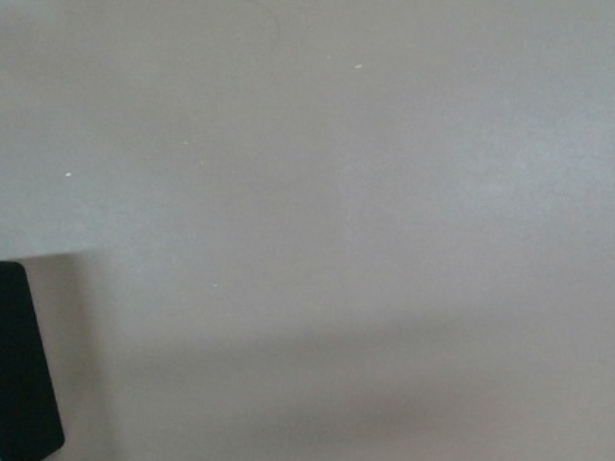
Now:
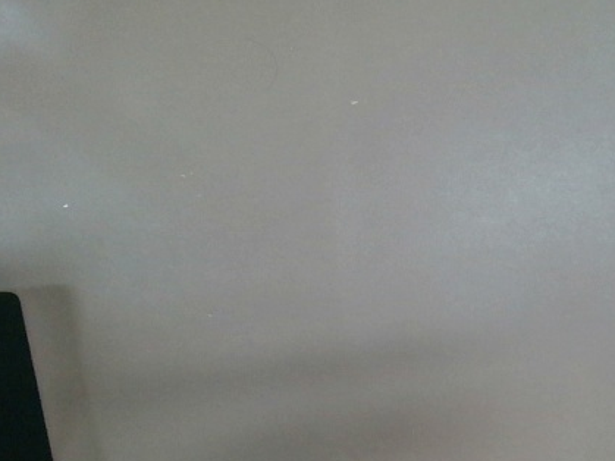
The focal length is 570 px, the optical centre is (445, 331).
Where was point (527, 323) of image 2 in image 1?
[534, 292]
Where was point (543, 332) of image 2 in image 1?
[551, 301]
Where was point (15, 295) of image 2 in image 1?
[20, 265]
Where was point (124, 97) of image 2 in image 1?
[124, 62]
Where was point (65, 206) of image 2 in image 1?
[67, 174]
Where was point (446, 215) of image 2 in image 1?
[453, 182]
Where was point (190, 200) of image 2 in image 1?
[193, 168]
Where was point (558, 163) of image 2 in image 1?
[567, 128]
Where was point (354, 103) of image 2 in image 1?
[358, 67]
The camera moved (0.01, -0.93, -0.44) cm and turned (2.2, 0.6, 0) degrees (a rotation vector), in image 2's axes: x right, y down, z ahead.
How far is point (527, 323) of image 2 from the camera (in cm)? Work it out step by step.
In image 1: (534, 292)
Lens distortion: small
Corrected for the turn = (534, 292) rotated by (-2.2, -0.6, 0) degrees = (528, 314)
Disparity in y = 314 − 323 = -9 px, too small to triangulate
Depth by eye ≈ 61.9 cm
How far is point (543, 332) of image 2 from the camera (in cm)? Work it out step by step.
In image 1: (551, 301)
Lens distortion: small
Corrected for the turn = (551, 301) rotated by (-2.2, -0.6, 0) degrees = (545, 323)
Disparity in y = 323 − 332 = -9 px, too small to triangulate
Depth by eye ≈ 62.0 cm
